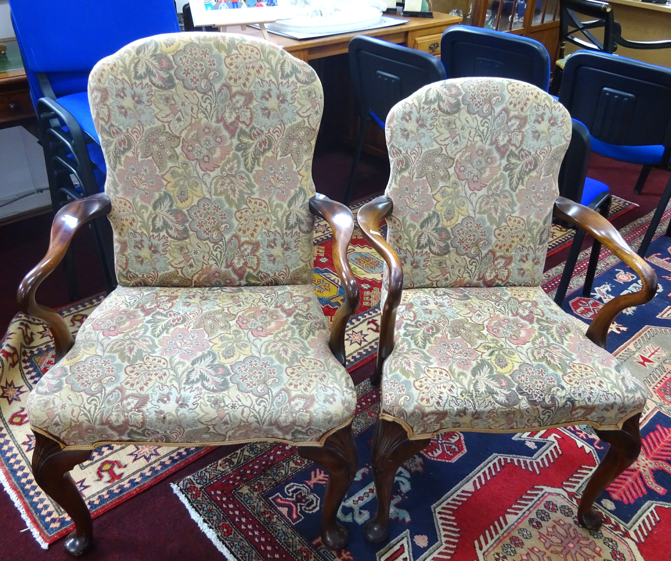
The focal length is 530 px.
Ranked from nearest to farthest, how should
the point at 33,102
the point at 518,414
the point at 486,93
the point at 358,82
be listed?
1. the point at 518,414
2. the point at 486,93
3. the point at 33,102
4. the point at 358,82

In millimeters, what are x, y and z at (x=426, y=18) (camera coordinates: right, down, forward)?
(432, -1242, 2523)

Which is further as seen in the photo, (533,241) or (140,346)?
(533,241)

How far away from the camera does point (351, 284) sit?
3.34ft

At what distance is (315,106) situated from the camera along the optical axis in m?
1.21

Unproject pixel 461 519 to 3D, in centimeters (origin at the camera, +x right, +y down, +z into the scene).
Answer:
(30, 57, 128)

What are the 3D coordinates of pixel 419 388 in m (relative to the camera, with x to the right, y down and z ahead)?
(0.16, 0.21, 1.04)

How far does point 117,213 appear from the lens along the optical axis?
121 cm

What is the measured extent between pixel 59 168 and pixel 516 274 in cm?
145

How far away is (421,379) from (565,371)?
30cm

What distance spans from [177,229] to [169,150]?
0.18 metres

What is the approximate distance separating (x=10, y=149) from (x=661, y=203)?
8.73ft

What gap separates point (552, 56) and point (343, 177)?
2.15 meters

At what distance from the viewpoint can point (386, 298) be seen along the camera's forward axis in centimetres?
107

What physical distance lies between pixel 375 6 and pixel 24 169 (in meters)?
1.71

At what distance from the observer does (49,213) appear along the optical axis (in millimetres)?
2357

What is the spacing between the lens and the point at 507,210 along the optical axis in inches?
51.6

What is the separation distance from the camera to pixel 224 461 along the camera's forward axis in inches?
54.2

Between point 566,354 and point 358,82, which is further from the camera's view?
point 358,82

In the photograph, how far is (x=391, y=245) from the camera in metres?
1.33

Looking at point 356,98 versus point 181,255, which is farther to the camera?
point 356,98

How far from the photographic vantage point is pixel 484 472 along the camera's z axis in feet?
4.54

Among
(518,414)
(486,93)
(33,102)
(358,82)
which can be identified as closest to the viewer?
(518,414)
